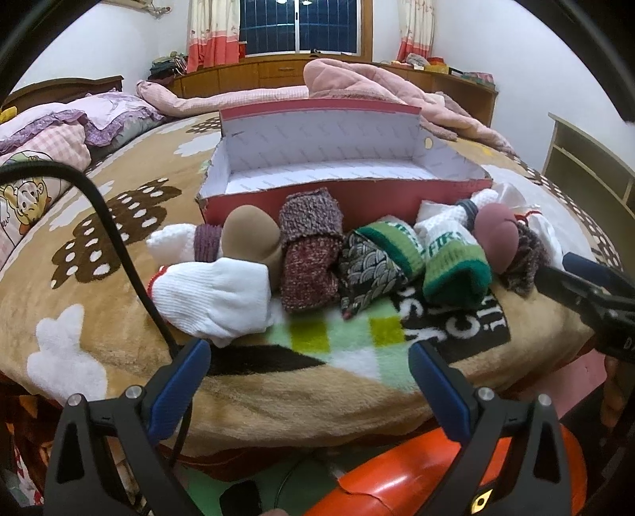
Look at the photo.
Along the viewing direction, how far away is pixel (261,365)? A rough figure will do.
Estimated at 13 centimetres.
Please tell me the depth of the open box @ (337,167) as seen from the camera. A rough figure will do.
30 centimetres or so.
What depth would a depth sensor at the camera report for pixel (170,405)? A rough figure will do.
That's 7 centimetres.
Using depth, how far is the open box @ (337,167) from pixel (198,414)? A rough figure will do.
Close to 31 centimetres.
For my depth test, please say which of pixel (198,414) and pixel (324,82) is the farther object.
Pixel (324,82) is the more distant one.
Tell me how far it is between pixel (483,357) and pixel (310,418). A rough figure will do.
Best guess: 12 centimetres.
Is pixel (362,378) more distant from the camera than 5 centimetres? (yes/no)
yes
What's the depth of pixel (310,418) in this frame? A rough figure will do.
12 centimetres from the camera.
